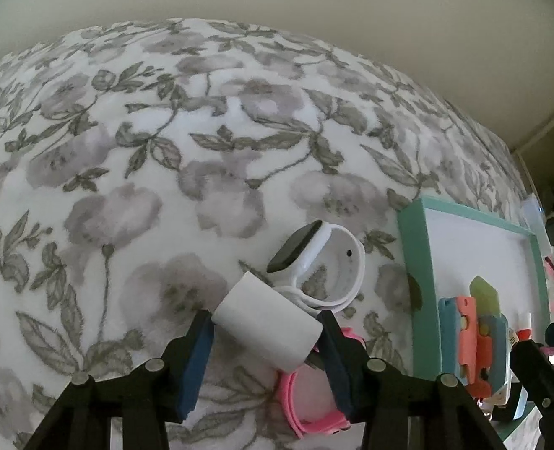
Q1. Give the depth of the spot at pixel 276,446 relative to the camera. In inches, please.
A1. 4.2in

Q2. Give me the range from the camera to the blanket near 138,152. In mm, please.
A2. 161mm

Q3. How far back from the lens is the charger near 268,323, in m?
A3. 0.098m

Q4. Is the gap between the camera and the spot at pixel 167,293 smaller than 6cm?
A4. no

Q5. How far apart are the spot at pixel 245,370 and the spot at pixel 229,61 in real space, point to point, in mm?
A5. 276mm

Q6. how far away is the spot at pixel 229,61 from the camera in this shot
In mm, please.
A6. 230mm

